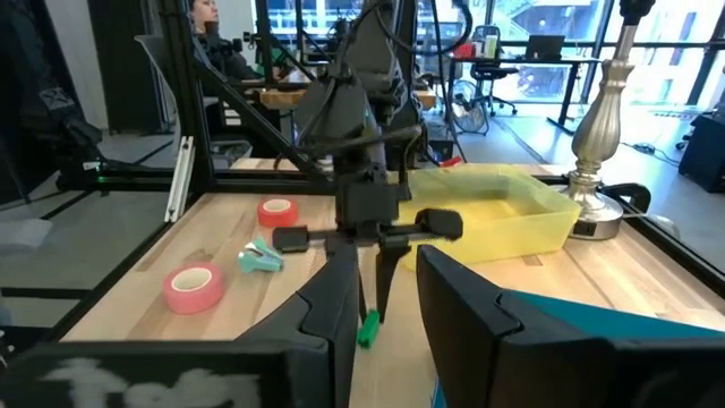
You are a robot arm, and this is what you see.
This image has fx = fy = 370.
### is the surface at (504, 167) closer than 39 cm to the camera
no

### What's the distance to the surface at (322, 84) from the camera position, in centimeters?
31.9 cm

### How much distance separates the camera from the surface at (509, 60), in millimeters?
3492 mm

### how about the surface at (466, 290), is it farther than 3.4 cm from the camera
yes

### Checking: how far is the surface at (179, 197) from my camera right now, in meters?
0.614 m

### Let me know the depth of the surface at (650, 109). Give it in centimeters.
379.9 cm

